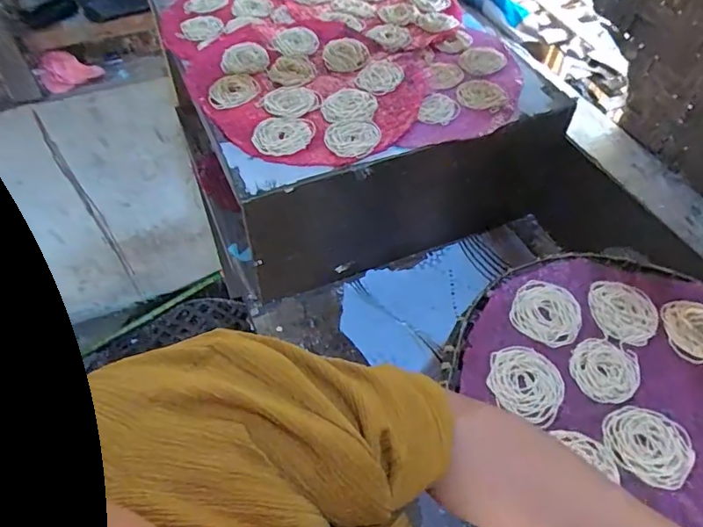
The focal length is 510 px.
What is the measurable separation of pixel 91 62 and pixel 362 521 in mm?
1215

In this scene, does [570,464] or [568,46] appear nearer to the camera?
[570,464]

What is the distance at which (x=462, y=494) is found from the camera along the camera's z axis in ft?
1.164

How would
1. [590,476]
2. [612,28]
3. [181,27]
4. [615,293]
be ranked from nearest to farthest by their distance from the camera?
1. [590,476]
2. [615,293]
3. [181,27]
4. [612,28]

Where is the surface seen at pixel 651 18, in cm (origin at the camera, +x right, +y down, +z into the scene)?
(51.4, -42.0, 87.2)

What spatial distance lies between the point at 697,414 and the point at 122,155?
3.963ft

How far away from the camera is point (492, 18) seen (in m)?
1.261

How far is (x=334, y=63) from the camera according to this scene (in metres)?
0.806

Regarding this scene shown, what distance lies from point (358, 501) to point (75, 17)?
1.174 metres

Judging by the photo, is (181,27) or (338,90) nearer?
(338,90)

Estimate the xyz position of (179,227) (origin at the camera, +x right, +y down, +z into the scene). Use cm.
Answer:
(-50.4, -10.4, 149.5)

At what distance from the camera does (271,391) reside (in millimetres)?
263

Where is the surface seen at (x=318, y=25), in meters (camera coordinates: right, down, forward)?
(-0.056, -0.409, 0.873)

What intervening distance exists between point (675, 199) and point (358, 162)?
1.883 ft

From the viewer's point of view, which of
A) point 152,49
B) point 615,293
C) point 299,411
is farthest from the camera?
point 152,49

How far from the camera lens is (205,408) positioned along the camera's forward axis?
0.234 m

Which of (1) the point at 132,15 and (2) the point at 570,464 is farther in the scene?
(1) the point at 132,15

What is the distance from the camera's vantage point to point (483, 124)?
73.3cm

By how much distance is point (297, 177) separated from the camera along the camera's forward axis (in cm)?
65.3

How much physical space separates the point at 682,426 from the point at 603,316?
0.426ft

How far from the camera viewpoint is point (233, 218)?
0.952m

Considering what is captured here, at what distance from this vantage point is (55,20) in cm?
105.0

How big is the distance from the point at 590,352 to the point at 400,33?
0.612 m
